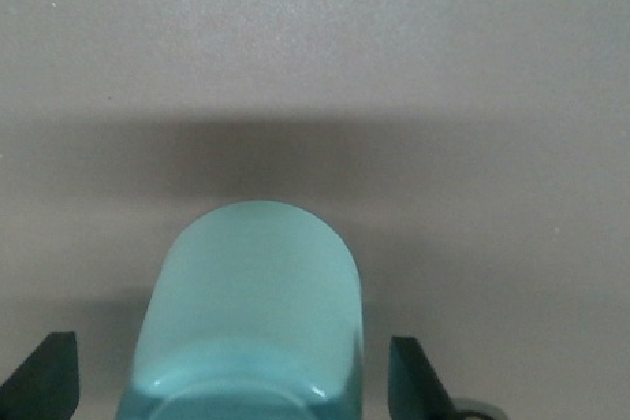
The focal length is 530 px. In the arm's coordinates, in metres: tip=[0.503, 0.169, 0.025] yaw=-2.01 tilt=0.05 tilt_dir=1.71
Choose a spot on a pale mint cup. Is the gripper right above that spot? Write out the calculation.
Pale mint cup: pixel (250, 333)
Going straight down, the gripper lands at: (239, 349)
Gap right in the picture: about 0.008 m
Gap up in the picture: about 0.027 m
Picture right, in the arm's axes = (cos(yaw), sin(yaw)) = (cos(-2.01), sin(-2.01)) = (-0.425, -0.905)
Picture up, in the arm's axes = (-sin(yaw), cos(yaw)) = (0.905, -0.425)
Move = gap right * picture right + gap up * picture up = 0.008 * (-0.425, -0.905) + 0.027 * (0.905, -0.425) = (0.021, -0.019) m
New position = tip + move = (0.503, 0.169) + (0.021, -0.019) = (0.524, 0.150) m
Length of the move = sqrt(0.021^2 + (-0.019)^2) = 0.028 m
Lined up (within 0.02 m)? 0.028 >= 0.02, so no
